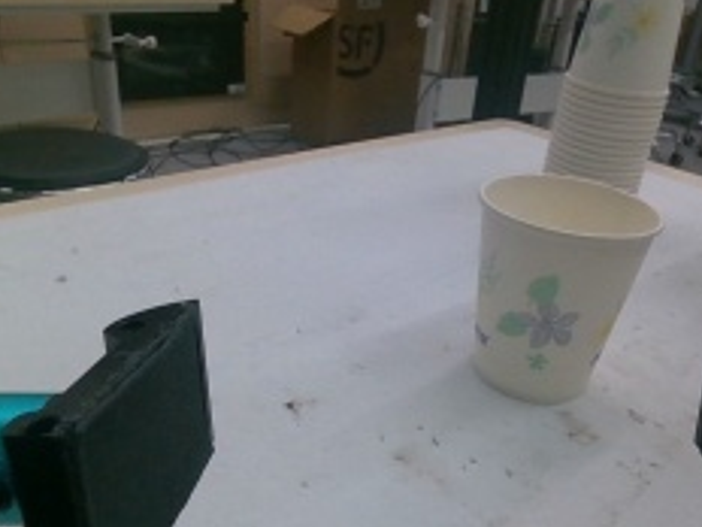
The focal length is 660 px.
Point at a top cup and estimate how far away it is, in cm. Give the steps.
Location: (624, 49)
Opposite edges: (587, 16), (676, 35)
Span in the image = sqrt((676 - 587)**2 + (35 - 16)**2) = 91 px
Actual span ~ 5.8 cm
Depth = focal length * actual span / span in the image = 660 * 5.8 / 91 = 42.1 cm
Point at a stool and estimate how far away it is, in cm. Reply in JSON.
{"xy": [25, 162], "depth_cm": 106.8}
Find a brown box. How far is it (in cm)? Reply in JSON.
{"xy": [358, 40], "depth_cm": 251.8}
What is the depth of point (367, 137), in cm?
271.6
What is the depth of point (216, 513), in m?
0.21
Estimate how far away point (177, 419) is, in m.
0.09
